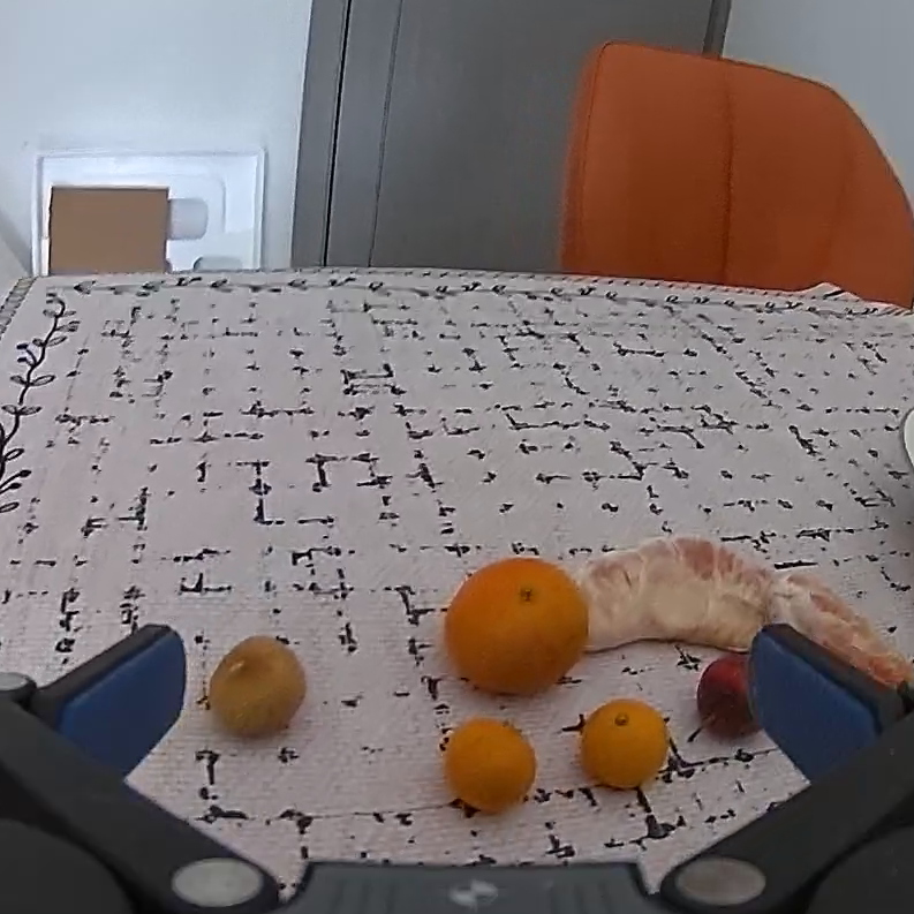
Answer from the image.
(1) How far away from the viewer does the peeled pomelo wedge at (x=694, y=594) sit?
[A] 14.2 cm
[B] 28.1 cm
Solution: B
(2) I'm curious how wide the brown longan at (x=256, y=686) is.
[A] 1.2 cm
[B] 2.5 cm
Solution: B
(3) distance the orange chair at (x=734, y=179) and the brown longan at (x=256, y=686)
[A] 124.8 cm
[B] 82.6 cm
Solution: B
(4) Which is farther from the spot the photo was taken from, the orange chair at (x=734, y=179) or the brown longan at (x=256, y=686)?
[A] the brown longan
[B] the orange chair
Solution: B
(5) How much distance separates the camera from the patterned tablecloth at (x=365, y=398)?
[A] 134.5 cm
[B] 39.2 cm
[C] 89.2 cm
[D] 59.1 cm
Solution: B
